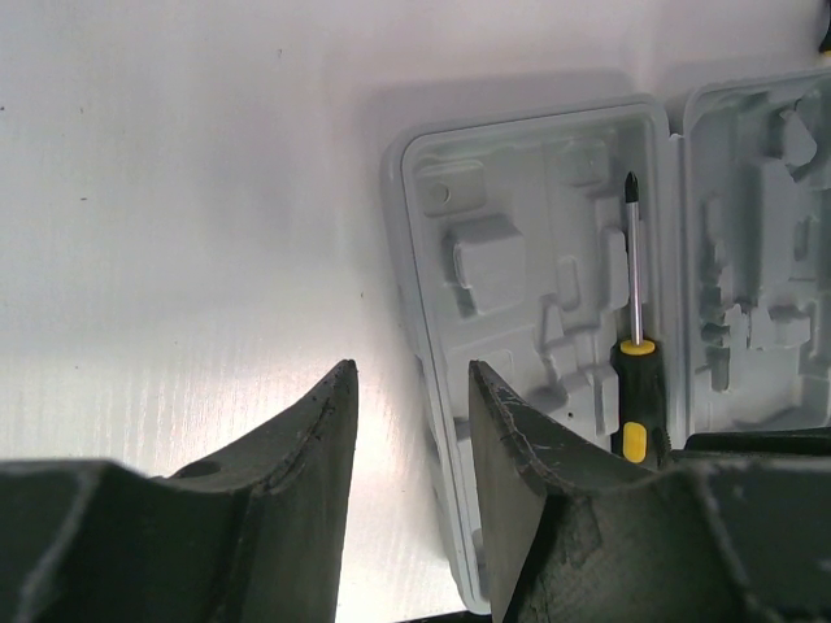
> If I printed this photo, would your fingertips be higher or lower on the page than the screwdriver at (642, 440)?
higher
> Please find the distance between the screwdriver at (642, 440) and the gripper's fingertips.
133mm
